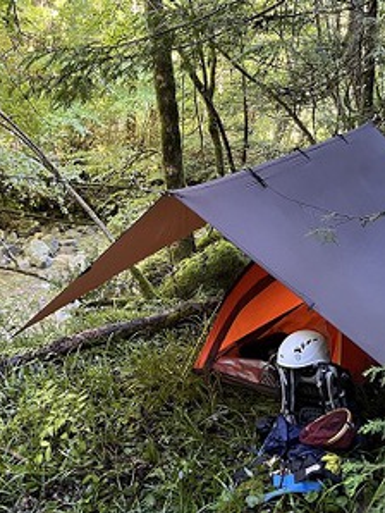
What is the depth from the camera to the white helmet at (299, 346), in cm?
213.5
